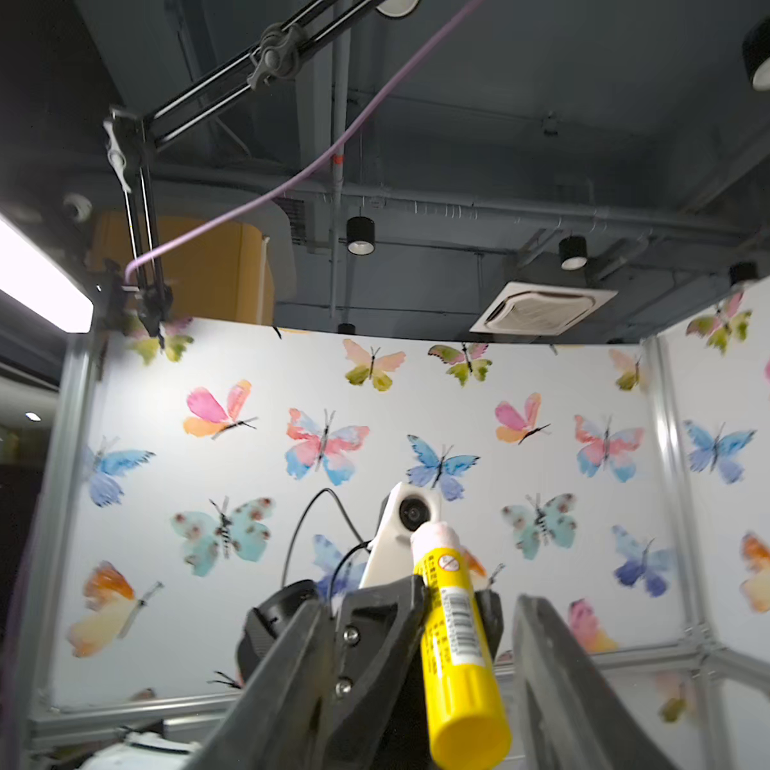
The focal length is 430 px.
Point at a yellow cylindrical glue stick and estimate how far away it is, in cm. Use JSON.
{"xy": [468, 723], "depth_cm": 12.5}
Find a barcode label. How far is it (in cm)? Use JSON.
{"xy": [455, 597], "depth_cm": 16.4}
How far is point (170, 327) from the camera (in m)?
0.710
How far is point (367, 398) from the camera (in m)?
0.789
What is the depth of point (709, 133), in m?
2.540
